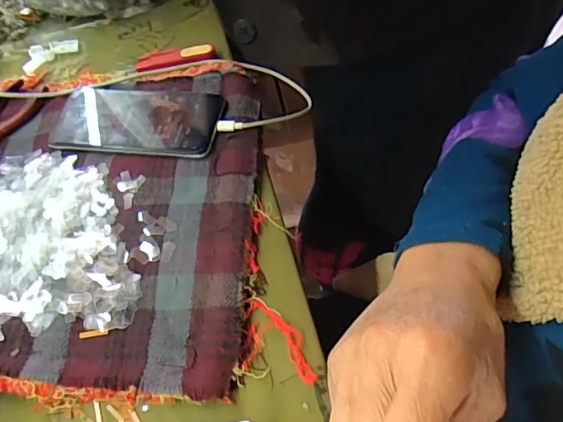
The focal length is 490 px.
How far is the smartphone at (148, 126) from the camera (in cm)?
45.6
